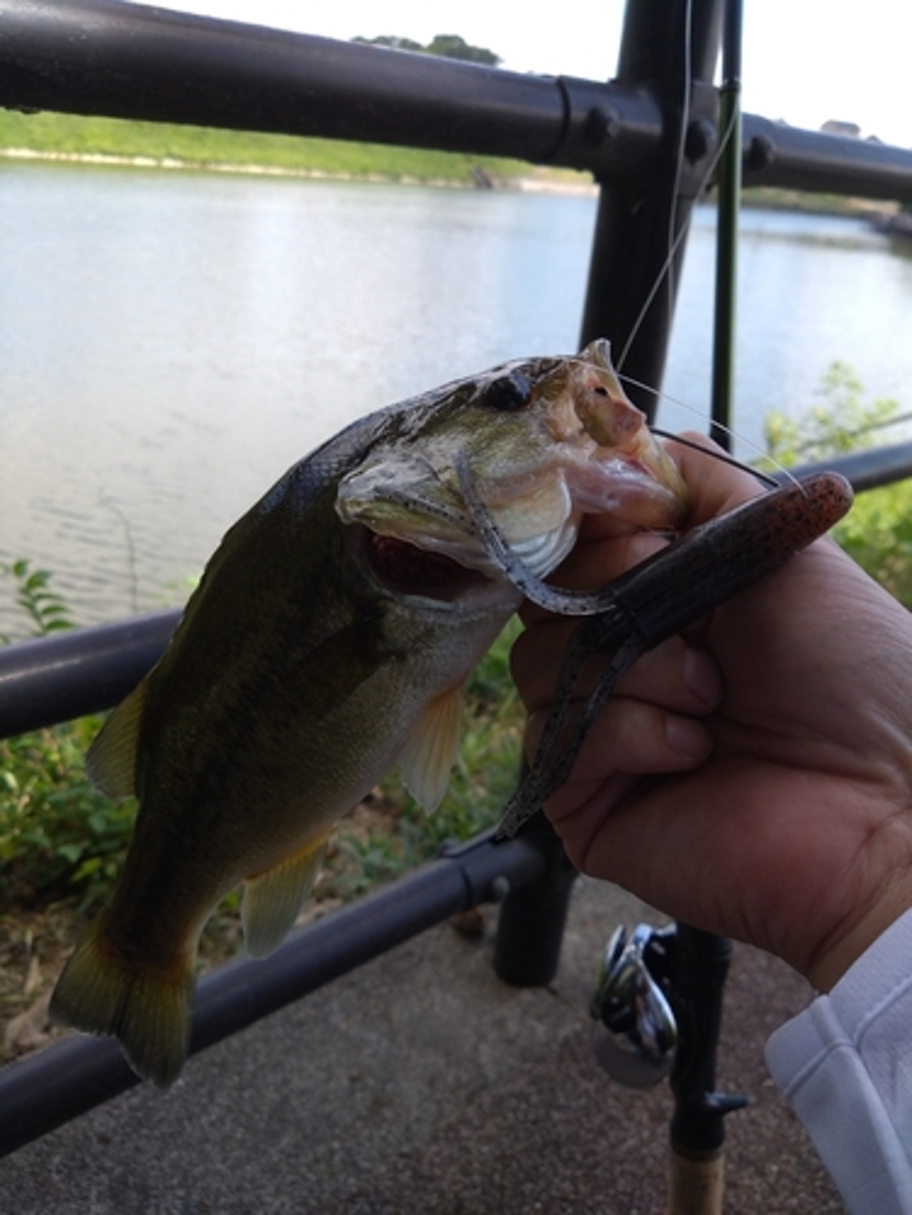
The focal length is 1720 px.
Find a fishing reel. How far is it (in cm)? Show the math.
Location: (635, 1007)
Opposite edges: (633, 1087), (640, 924)
Size in pixels = sqrt((640 - 633)**2 + (1087 - 924)**2) = 163 px
True size ~ 8.5 cm
Distance from the camera = focal length * true size / size in pixels = 1720 * 8.5 / 163 = 89.7 cm
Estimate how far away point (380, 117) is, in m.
0.733
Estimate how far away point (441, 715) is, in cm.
66.4
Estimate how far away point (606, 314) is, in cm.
94.3
